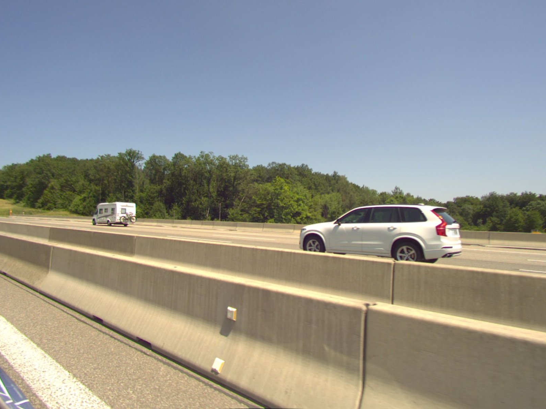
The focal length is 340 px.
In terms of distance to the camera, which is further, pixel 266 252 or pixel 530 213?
pixel 266 252

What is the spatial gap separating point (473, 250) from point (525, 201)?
1748 mm

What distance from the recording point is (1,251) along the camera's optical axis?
8.09 metres

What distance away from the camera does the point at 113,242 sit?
8.41 m

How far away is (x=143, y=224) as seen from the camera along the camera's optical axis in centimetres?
3547

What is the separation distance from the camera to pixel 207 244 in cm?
1603

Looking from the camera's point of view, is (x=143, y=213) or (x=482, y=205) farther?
(x=143, y=213)

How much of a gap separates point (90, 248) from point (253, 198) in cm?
6798

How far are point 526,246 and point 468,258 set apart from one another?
119 centimetres

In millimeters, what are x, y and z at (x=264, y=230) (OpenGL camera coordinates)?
(-810, -2343, -31042)

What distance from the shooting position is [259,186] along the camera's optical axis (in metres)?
79.0

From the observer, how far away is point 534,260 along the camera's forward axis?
7.57 m

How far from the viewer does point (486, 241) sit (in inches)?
318

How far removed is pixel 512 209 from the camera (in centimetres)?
804

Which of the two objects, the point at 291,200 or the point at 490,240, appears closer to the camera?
the point at 490,240

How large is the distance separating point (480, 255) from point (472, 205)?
122 centimetres

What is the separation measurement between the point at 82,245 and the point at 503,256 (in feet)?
35.5

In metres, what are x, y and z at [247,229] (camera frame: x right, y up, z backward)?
(-2.43, -2.35, -32.33)

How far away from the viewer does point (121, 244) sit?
8.06 metres

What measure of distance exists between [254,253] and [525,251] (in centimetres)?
786

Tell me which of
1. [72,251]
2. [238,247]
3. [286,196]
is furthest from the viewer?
[286,196]

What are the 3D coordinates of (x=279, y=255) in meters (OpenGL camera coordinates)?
(0.22, -1.71, -11.87)

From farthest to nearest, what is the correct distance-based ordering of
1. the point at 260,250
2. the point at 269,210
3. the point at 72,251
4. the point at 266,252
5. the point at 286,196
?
the point at 269,210 > the point at 286,196 > the point at 260,250 > the point at 266,252 > the point at 72,251
